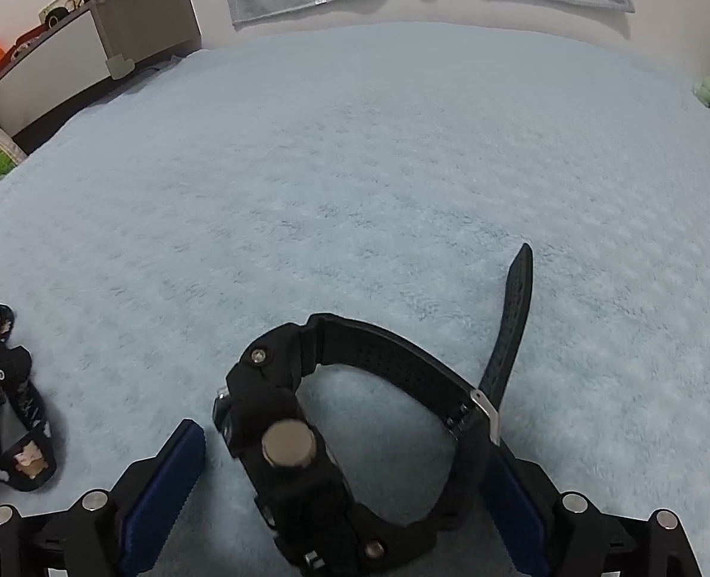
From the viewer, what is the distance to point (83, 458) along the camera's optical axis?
10.1cm

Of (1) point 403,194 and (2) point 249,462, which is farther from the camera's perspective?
(1) point 403,194

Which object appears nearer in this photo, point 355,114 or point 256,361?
point 256,361

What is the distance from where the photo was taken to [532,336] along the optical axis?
0.404 feet

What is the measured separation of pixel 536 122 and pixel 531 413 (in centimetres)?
25.7

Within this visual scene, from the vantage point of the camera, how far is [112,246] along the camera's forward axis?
7.54 inches

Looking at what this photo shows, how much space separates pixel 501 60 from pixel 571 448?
52.5 cm

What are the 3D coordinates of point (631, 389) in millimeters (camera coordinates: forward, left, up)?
(103, -103, -33)

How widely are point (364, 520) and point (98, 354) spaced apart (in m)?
0.142

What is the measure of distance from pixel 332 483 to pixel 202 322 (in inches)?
4.13

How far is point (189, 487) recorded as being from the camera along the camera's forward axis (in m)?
0.087

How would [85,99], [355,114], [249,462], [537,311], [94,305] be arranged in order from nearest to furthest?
[249,462], [537,311], [94,305], [355,114], [85,99]

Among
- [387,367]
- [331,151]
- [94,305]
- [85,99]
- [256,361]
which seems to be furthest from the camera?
[85,99]

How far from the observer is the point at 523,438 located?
3.86 inches

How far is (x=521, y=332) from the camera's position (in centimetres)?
11.5

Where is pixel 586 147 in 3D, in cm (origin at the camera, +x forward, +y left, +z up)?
(23.0, -18.1, 11.6)

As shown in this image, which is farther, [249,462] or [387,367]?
[387,367]

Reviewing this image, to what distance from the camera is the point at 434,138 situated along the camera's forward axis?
0.233 meters

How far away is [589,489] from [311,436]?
0.090 meters

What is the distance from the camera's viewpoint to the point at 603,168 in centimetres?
20.8

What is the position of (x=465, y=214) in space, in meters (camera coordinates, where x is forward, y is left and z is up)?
(0.173, -0.054, 0.037)

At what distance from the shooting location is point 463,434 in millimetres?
88

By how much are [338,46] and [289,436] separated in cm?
63.2
